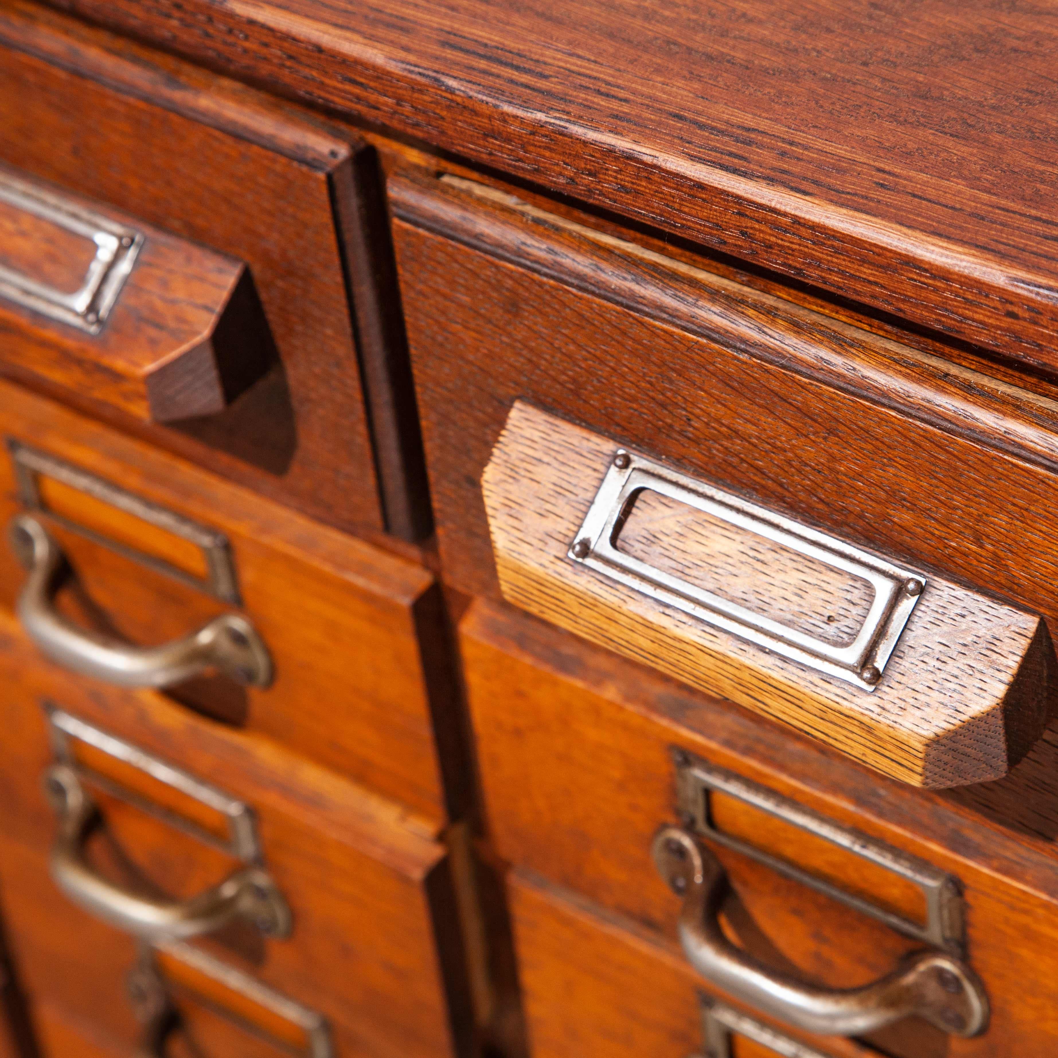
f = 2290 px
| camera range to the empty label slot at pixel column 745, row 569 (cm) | 48.8 |
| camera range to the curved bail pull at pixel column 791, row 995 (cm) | 54.5 |
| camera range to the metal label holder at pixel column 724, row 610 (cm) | 48.6 |
